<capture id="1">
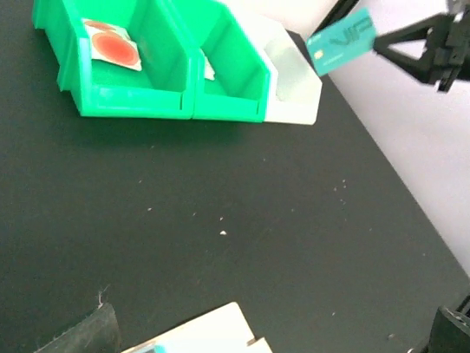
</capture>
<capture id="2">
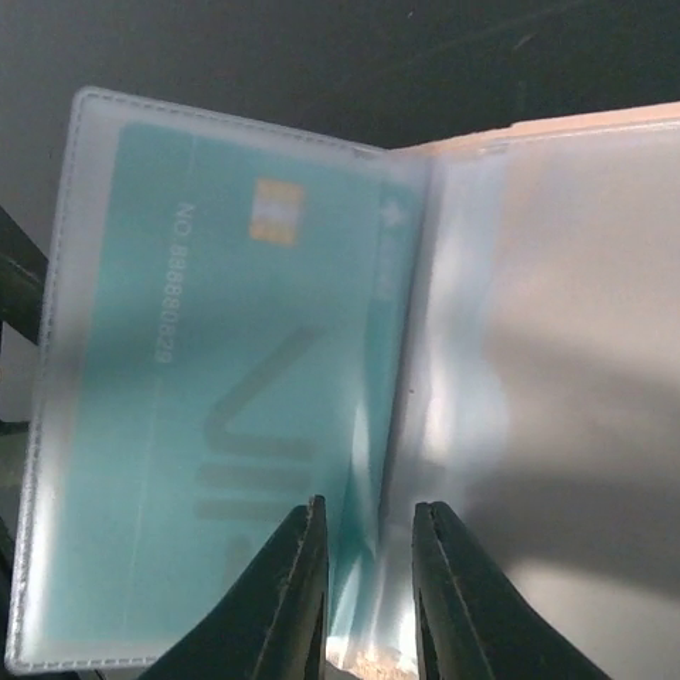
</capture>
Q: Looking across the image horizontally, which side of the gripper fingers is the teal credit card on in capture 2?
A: Left.
